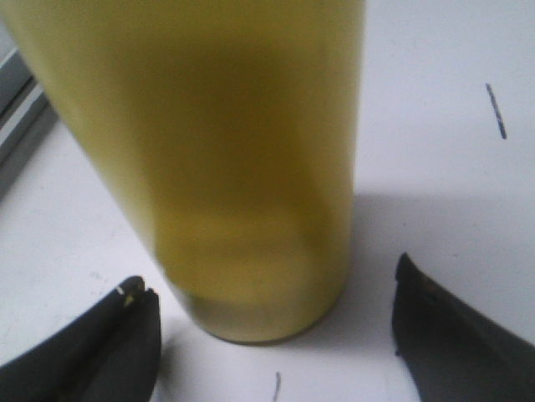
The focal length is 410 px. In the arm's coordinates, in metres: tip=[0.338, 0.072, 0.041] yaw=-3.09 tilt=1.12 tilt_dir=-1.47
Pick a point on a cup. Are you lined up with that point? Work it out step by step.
Cup: at (211, 109)
Going straight down, the gripper lands at: (275, 304)
Offset right in the picture ≈ -0.002 m
Offset up in the picture ≈ -0.005 m, after correcting for the viewing angle (in raw pixels, the point is above the landing spot)
Picture right, in the arm's axes = (cos(yaw), sin(yaw)) = (cos(-3.09), sin(-3.09)) = (-0.999, -0.052)
Picture up, in the arm's axes = (-sin(yaw), cos(yaw)) = (0.052, -0.999)
Move = offset right × picture right + offset up × picture up = -0.002 × (-0.999, -0.052) + (-0.005) × (0.052, -0.999) = (0.002, 0.005) m
New position = tip + move = (0.338, 0.072) + (0.002, 0.005) = (0.340, 0.077) m
Length of the move = √(0.002² + 0.005²) = 0.005 m
Lined up (within 0.02 m)? 0.005 < 0.02, so yes
